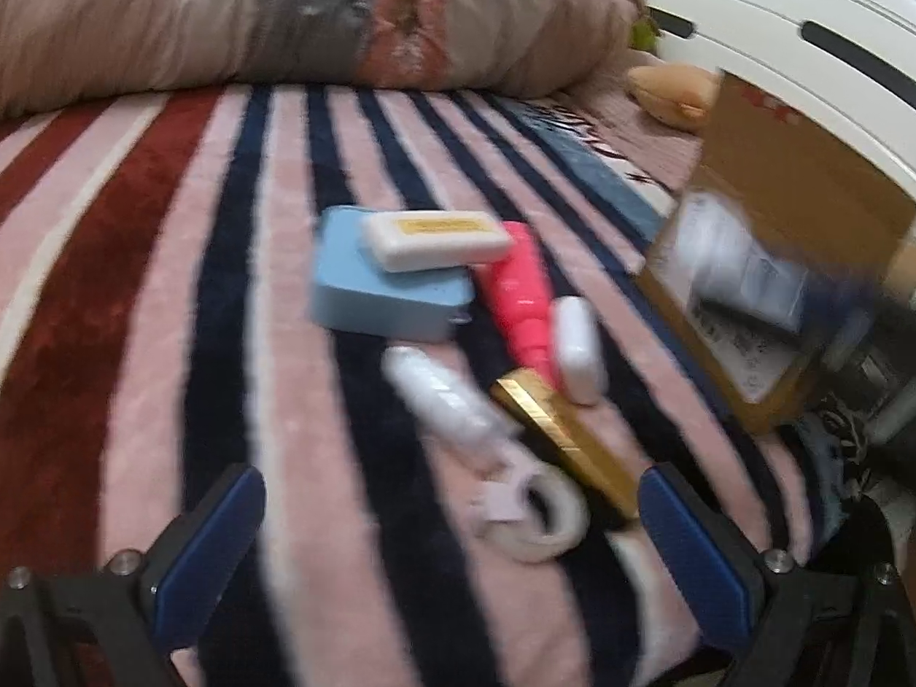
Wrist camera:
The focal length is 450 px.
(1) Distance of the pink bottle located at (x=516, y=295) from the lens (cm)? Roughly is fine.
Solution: about 24 centimeters
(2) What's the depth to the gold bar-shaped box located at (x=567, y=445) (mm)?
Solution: about 185 millimeters
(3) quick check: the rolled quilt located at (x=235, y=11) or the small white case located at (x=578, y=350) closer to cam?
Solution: the small white case
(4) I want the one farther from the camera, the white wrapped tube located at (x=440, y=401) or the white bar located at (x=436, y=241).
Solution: the white bar
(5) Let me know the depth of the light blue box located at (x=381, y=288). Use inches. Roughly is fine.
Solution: about 8 inches
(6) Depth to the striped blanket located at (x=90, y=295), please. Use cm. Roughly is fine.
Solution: about 19 centimeters
